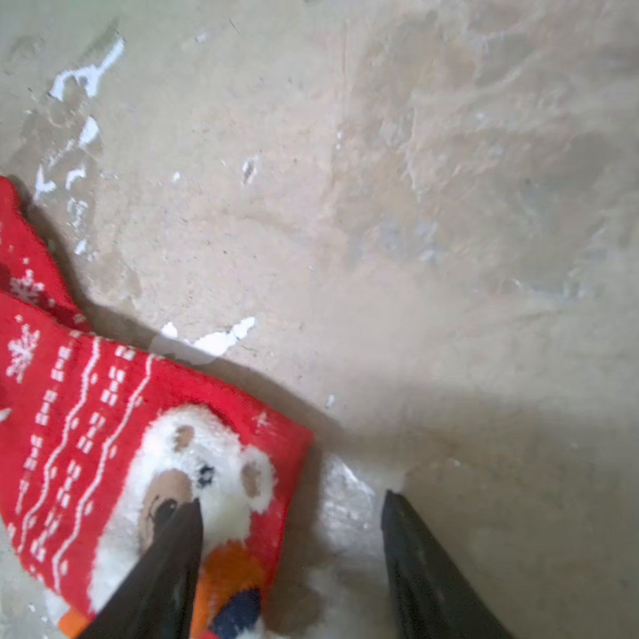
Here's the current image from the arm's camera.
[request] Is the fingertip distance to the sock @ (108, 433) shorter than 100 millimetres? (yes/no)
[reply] yes
